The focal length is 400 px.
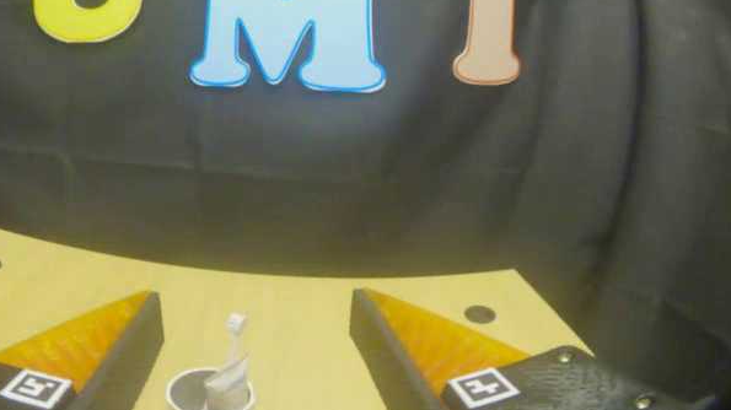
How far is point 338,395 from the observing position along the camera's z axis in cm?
43.5

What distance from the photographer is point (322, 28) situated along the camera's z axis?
620mm

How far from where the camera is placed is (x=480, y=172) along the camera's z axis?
75.6cm

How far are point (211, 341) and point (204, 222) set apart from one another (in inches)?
12.62

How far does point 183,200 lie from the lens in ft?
2.315

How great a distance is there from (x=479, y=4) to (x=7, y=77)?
3.196 ft

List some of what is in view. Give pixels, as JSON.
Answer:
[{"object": "toothbrush", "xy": [236, 328]}]

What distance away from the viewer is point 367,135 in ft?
2.302

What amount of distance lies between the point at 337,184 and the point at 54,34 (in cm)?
66.4

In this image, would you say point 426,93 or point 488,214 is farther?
point 488,214

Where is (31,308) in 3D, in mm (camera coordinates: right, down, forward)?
(-459, 210, 411)

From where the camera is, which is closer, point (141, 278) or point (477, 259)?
point (141, 278)

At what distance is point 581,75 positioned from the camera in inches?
27.68

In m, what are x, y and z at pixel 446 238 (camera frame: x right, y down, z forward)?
(0.167, 0.082, 0.800)

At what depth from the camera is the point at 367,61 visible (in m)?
0.651

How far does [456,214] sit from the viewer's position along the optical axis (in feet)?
2.567

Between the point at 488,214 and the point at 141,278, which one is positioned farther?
the point at 488,214

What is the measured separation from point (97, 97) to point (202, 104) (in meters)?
0.221
